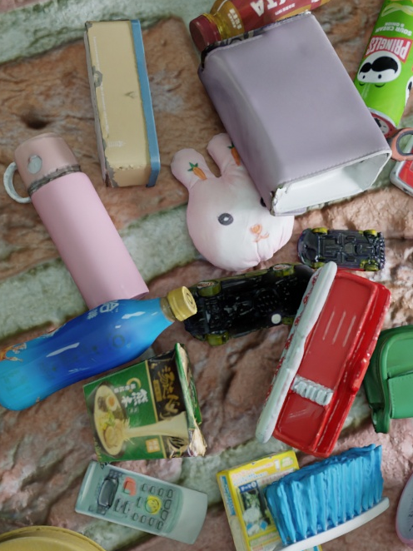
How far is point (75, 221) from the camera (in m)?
0.779
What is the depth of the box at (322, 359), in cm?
80.2
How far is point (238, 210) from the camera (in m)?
0.828
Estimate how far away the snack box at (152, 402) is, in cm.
78.1
